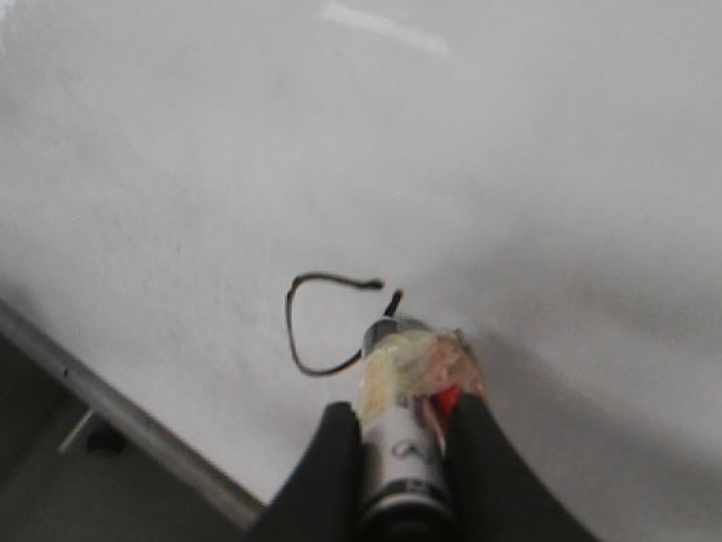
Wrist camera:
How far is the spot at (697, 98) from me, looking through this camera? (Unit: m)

about 0.15m

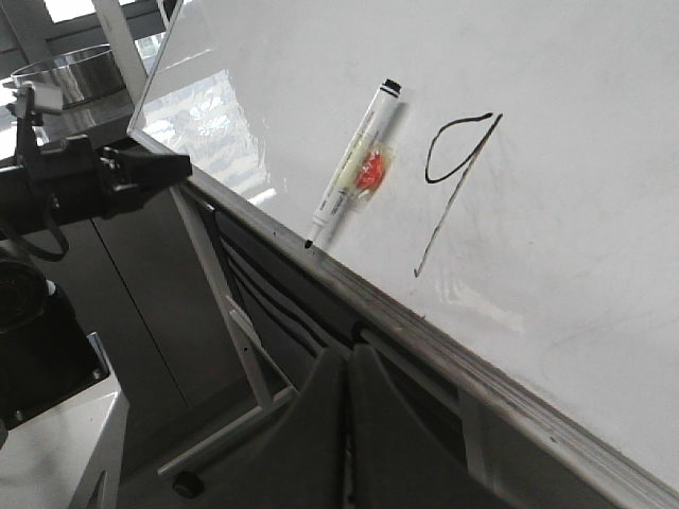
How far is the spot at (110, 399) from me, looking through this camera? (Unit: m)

about 0.48m

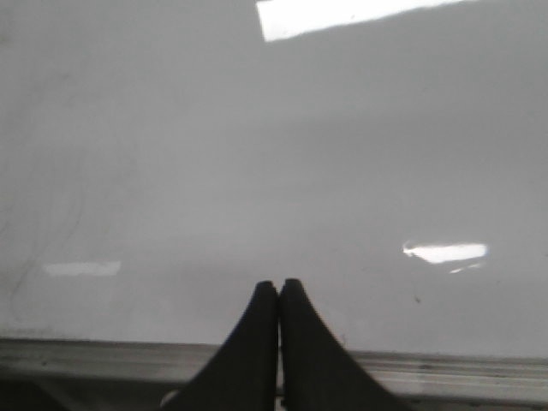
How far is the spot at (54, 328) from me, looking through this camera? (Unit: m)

about 0.24m

